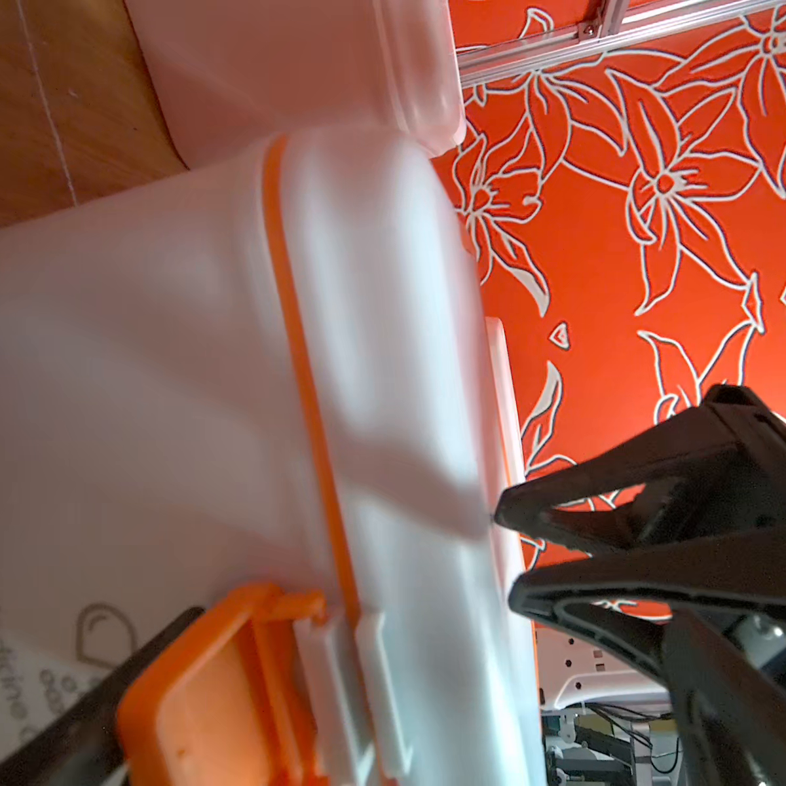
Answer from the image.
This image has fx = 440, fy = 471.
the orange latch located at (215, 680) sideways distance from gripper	left 4 cm
